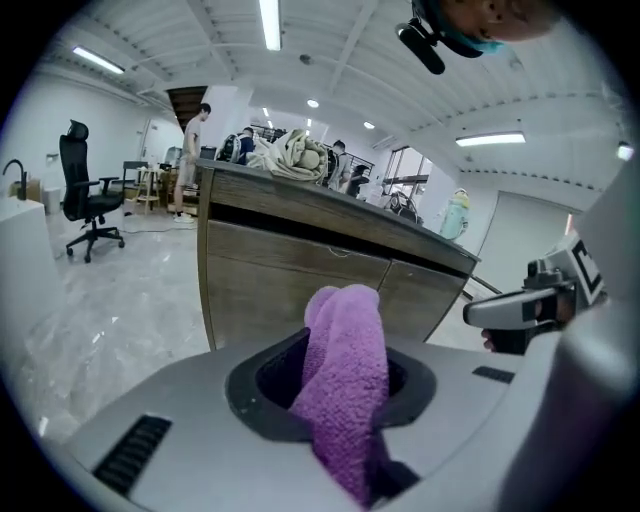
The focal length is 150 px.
What is the distance between the camera and pixel (220, 253)? Roughly is fine.
24 cm
Estimate the distance from the camera to the wooden cabinet doors at (301, 281). Roughly is fine.
29 cm
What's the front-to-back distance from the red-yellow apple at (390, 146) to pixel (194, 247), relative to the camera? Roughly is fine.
I don't see a red-yellow apple.
